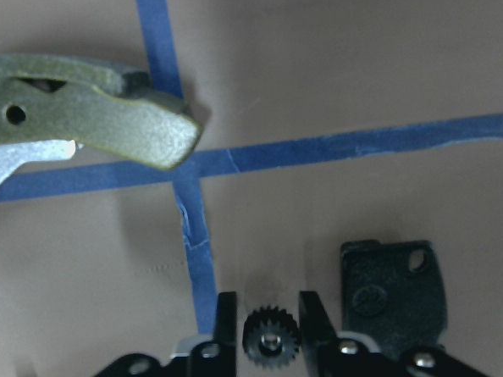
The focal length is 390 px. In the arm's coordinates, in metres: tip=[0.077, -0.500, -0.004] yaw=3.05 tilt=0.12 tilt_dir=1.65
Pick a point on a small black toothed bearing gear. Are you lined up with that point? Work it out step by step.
Small black toothed bearing gear: at (270, 341)
Going straight down, the gripper lands at: (267, 316)
Gap right in the picture ≈ 0.000 m
Gap up in the picture ≈ -0.003 m
Picture right, in the arm's axes = (cos(yaw), sin(yaw)) = (cos(3.05), sin(3.05)) = (-0.996, 0.091)
Picture up, in the arm's axes = (-sin(yaw), cos(yaw)) = (-0.091, -0.996)
Move = gap right × picture right + gap up × picture up = 0.000 × (-0.996, 0.091) + (-0.003) × (-0.091, -0.996) = (0.000, 0.003) m
Goal = tip + move = (0.077, -0.500) + (0.000, 0.003) = (0.077, -0.497) m
Length of the move = √(0.000² + 0.003²) = 0.003 m
Lined up (within 0.02 m)? 0.003 < 0.02, so yes
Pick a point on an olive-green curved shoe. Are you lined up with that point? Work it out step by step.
Olive-green curved shoe: at (91, 127)
Going straight down, the gripper lands at: (267, 316)
Gap right in the picture ≈ -0.057 m
Gap up in the picture ≈ 0.080 m
Picture right, in the arm's axes = (cos(yaw), sin(yaw)) = (cos(3.05), sin(3.05)) = (-0.996, 0.091)
Picture up, in the arm's axes = (-sin(yaw), cos(yaw)) = (-0.091, -0.996)
Move = gap right × picture right + gap up × picture up = -0.057 × (-0.996, 0.091) + 0.080 × (-0.091, -0.996) = (0.049, -0.085) m
Goal = tip + move = (0.077, -0.500) + (0.049, -0.085) = (0.126, -0.585) m
Length of the move = √(0.049² + (-0.085)²) = 0.098 m
Lined up (within 0.02 m)? 0.098 ≥ 0.02, so no
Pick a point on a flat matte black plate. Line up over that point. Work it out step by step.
Flat matte black plate: at (394, 286)
Going straight down, the gripper lands at: (267, 316)
Gap right in the picture ≈ 0.049 m
Gap up in the picture ≈ 0.016 m
Picture right, in the arm's axes = (cos(yaw), sin(yaw)) = (cos(3.05), sin(3.05)) = (-0.996, 0.091)
Picture up, in the arm's axes = (-sin(yaw), cos(yaw)) = (-0.091, -0.996)
Move = gap right × picture right + gap up × picture up = 0.049 × (-0.996, 0.091) + 0.016 × (-0.091, -0.996) = (-0.050, -0.011) m
Goal = tip + move = (0.077, -0.500) + (-0.050, -0.011) = (0.027, -0.511) m
Length of the move = √((-0.050)² + (-0.011)²) = 0.051 m
Lined up before the move (within 0.02 m)? 0.051 ≥ 0.02, so no
